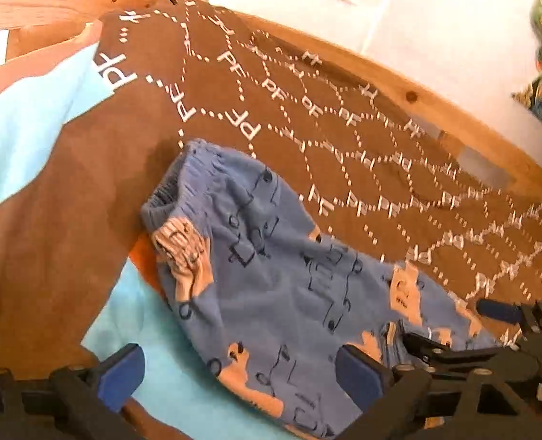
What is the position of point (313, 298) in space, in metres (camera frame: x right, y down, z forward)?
(0.032, 0.058, 0.258)

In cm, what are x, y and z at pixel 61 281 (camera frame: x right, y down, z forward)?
(-8.2, 2.3, 12.1)

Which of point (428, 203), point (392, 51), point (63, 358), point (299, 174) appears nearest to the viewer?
point (63, 358)

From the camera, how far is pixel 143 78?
22.1 centimetres

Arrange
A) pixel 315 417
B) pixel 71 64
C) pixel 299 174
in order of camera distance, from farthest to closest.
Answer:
pixel 299 174 > pixel 315 417 > pixel 71 64

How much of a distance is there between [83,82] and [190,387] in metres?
0.180

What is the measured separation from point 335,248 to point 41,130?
0.744 ft

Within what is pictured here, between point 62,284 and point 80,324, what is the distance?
0.70 inches

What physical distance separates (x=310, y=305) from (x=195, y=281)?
0.112 meters

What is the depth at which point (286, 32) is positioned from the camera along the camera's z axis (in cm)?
54.1

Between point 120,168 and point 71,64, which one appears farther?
point 120,168

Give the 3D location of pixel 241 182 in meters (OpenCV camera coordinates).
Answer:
(-0.020, -0.026, 0.240)

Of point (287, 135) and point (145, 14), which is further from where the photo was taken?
point (287, 135)

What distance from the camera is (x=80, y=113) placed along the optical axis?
0.551 feet

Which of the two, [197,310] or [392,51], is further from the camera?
[392,51]

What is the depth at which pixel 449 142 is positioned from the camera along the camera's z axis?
1.912 ft

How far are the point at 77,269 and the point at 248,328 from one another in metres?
0.103

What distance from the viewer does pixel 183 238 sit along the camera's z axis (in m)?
0.174

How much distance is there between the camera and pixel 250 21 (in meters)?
0.536

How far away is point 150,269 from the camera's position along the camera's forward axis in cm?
17.2

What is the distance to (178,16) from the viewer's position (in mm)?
278

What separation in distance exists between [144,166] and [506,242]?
20.56 inches

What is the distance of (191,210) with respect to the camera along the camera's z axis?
0.190 m
